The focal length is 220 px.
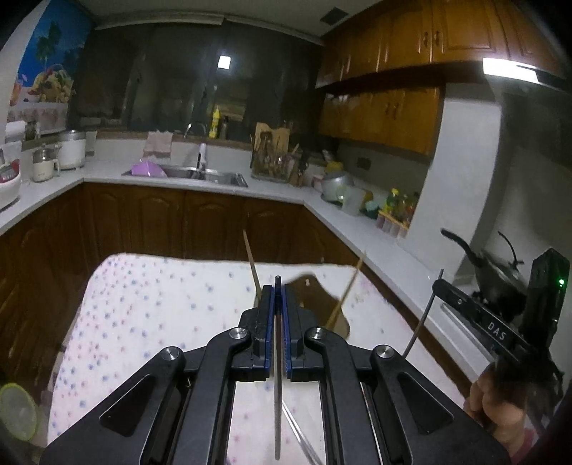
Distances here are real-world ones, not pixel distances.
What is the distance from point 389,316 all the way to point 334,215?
72.8cm

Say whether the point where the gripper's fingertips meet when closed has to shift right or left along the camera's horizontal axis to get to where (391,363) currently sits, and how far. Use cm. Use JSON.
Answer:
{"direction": "right", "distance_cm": 3.7}

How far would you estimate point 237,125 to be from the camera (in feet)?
5.480

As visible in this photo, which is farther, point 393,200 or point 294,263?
point 294,263

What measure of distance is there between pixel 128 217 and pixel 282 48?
73.25 inches

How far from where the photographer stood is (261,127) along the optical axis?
1498 mm

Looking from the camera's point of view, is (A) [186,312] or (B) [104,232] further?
(B) [104,232]

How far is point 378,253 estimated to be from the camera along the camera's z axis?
811 millimetres

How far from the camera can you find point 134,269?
47.6cm

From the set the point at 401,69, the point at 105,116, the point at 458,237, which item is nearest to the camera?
the point at 458,237

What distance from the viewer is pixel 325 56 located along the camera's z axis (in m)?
1.423

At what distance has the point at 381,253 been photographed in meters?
0.817

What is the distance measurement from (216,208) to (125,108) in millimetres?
1337

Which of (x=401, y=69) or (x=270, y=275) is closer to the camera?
(x=270, y=275)

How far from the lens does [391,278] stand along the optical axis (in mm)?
643

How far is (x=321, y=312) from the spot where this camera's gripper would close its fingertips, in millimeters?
242

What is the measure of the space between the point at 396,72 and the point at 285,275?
3.755 ft

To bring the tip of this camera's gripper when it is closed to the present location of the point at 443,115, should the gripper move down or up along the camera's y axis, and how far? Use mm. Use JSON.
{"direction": "up", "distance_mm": 587}

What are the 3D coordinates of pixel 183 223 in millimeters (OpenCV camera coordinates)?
(-541, -72, 1226)

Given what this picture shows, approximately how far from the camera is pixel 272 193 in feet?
4.364

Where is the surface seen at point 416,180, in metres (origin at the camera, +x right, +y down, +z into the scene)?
(0.858, -0.330, 1.113)

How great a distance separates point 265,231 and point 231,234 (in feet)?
0.706

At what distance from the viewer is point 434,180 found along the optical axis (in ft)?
2.557

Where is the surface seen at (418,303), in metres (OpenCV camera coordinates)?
(0.421, 0.202, 0.527)

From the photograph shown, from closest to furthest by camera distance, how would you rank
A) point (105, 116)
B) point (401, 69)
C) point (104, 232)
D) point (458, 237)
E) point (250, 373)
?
1. point (250, 373)
2. point (458, 237)
3. point (401, 69)
4. point (104, 232)
5. point (105, 116)

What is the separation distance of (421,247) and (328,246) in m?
0.453

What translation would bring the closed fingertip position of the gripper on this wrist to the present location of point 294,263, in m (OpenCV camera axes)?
(0.125, 0.144, 1.276)
